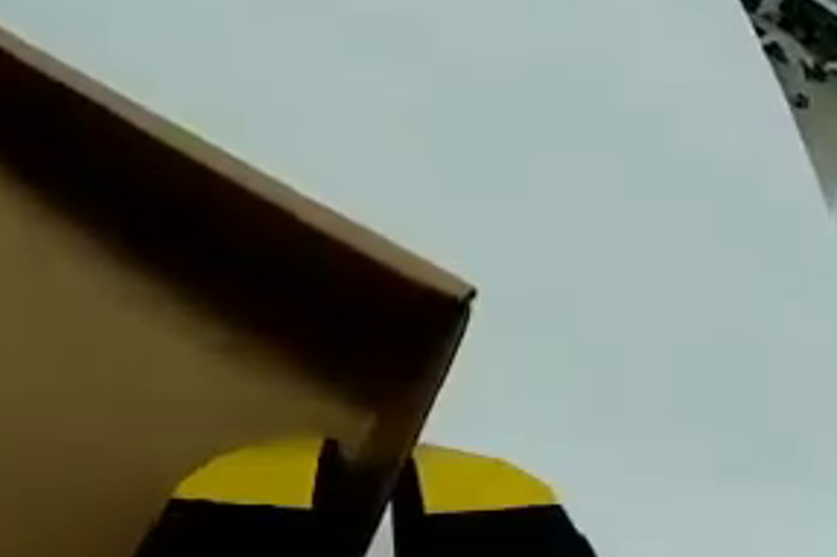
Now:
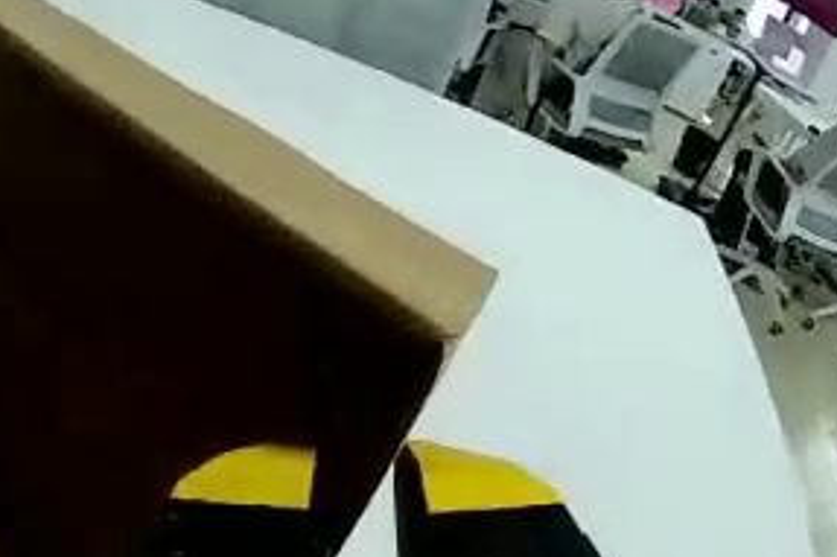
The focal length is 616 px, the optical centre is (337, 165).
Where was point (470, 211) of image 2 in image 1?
[471, 14]
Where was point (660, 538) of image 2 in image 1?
[723, 461]
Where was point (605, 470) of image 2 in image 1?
[659, 376]
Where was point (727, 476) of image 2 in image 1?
[797, 360]
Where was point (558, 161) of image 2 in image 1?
out of view
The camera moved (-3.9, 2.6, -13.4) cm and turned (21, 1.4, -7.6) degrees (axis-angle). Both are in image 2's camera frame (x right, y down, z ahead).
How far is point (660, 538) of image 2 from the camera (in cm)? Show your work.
Same point in image 1: (723, 461)
Lens distortion: too large to triangulate
Depth by eye ~ 33.0 cm
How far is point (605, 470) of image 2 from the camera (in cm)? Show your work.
Same point in image 1: (659, 376)
Lens distortion: too large to triangulate
Depth by eye ~ 37.9 cm
